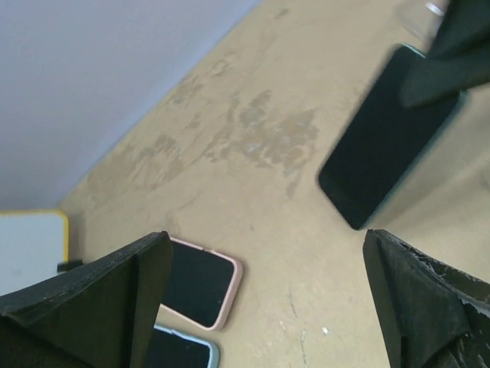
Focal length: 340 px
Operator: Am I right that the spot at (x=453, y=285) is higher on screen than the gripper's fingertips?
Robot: no
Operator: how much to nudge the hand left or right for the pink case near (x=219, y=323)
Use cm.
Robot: 6.0 left
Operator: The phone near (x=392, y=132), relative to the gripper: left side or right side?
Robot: right
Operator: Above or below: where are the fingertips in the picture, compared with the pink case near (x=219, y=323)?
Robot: above
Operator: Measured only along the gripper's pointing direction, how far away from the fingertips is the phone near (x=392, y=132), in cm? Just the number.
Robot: 12.1
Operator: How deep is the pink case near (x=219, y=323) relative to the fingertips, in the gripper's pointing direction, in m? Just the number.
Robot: 0.042
